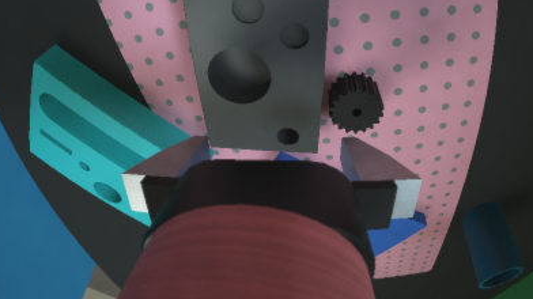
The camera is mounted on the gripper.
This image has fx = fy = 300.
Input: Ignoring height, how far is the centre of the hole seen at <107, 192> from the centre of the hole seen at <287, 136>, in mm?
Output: 187
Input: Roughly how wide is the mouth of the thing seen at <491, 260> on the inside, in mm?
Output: 40
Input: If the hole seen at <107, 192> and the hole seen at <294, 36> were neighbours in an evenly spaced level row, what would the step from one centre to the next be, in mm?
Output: 226
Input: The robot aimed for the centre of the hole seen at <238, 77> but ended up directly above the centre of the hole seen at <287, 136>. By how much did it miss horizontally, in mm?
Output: 50
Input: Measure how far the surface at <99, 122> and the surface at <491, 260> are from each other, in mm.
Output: 344
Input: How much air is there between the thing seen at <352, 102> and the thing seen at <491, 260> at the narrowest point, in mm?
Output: 180
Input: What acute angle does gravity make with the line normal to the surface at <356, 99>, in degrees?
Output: 1
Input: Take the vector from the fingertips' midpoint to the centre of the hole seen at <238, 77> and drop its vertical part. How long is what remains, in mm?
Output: 32
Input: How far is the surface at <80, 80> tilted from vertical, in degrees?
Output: 0
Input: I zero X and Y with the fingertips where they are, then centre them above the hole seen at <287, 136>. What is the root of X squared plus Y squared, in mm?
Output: 20
